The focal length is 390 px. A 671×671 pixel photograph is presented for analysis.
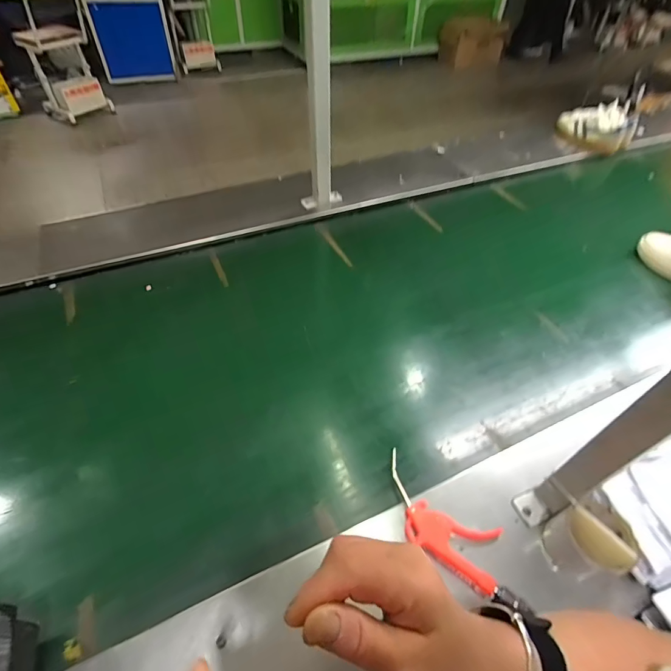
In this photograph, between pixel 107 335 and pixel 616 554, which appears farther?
pixel 107 335

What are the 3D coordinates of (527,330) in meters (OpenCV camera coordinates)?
(0.409, -0.011, 0.827)

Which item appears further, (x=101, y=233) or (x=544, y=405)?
(x=101, y=233)

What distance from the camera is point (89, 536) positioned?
56.6 centimetres

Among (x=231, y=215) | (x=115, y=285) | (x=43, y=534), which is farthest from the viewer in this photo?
(x=231, y=215)

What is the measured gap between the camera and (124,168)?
2286mm

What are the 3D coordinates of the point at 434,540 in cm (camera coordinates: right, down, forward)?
(13.0, 26.8, 50.7)

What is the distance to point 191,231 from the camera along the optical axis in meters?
1.06

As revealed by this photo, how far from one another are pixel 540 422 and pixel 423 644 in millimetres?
579

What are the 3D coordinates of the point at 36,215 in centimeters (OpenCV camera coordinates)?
(-153.6, -61.7, 199.3)

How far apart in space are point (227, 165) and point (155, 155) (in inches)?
15.96

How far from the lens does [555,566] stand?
50.4 cm

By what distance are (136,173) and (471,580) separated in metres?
2.56

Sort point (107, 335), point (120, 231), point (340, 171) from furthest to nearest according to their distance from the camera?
point (340, 171)
point (120, 231)
point (107, 335)

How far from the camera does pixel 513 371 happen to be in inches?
29.22

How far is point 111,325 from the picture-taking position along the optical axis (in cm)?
79.1

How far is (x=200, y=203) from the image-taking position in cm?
105.2

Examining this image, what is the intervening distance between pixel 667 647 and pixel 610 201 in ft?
3.36

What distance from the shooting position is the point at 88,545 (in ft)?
1.83

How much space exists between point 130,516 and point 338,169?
3.809 ft

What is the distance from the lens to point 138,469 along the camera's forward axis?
2.113ft

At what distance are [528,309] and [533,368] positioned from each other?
0.17m

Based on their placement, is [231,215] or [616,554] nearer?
[616,554]
